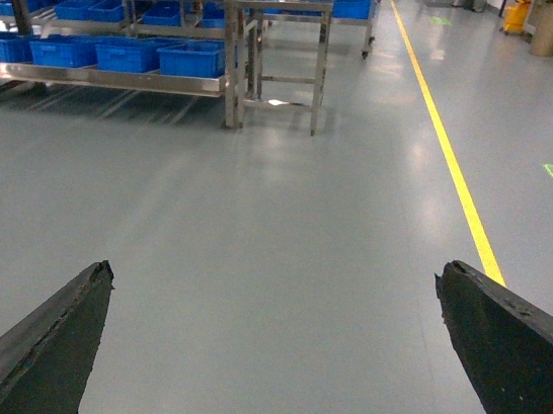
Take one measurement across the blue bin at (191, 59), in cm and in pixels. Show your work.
Physical size ~ 38.8 cm
Edges: (160, 59), (225, 59)
Apparent size = 225 - 160 = 65 px
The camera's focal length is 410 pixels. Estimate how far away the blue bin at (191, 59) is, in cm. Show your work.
Distance from the camera = focal length * physical size / apparent size = 410 * 38.8 / 65 = 244.7 cm
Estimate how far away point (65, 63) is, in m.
2.54
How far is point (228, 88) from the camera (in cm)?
247.3
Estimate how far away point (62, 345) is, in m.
0.08
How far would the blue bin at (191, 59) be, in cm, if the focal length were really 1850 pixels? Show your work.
Distance from the camera = focal length * physical size / apparent size = 1850 * 38.8 / 65 = 1104.3 cm
